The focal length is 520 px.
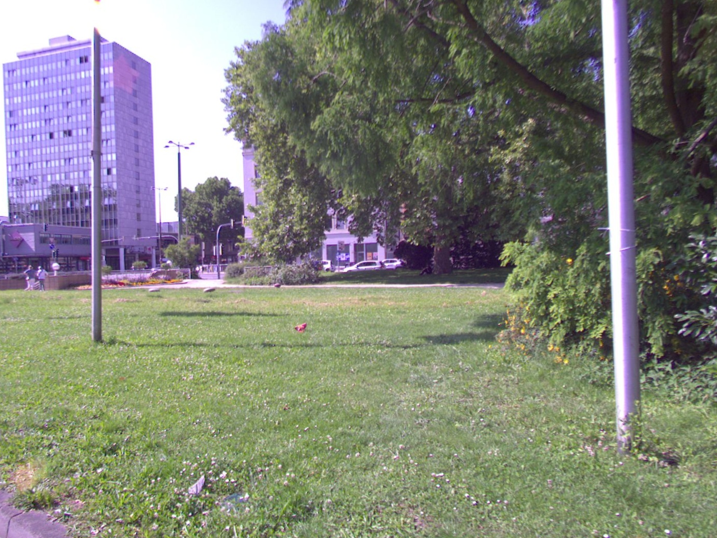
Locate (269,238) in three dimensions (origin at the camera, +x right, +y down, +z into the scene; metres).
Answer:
(-5.92, -1.97, 33.62)

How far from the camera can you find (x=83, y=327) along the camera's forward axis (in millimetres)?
10123

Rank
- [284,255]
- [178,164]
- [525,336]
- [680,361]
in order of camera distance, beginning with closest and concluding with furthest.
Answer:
[680,361] → [525,336] → [284,255] → [178,164]

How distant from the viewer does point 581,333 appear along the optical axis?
19.9 ft

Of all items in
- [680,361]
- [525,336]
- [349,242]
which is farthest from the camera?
[349,242]

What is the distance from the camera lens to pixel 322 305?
14.0m

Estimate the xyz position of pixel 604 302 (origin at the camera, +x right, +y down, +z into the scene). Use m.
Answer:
(2.43, 0.32, 5.45)

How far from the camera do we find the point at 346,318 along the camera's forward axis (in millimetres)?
10793

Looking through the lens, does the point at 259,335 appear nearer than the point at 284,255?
Yes

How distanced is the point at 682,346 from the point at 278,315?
8190mm

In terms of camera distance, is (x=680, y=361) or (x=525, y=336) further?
(x=525, y=336)

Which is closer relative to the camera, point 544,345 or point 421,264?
point 544,345

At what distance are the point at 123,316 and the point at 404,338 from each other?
7157mm

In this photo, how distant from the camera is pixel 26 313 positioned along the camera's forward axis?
1308 cm

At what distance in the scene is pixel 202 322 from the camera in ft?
34.3

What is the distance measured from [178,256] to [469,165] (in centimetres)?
3888

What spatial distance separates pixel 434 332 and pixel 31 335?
7455mm

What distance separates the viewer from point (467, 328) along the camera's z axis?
29.0 ft

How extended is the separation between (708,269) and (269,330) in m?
6.63

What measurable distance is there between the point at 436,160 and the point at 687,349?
7.32 meters

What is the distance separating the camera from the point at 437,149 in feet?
41.7

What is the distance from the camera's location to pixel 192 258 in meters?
47.8

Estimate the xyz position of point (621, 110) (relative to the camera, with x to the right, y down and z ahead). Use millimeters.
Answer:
(1707, -1010, 3591)
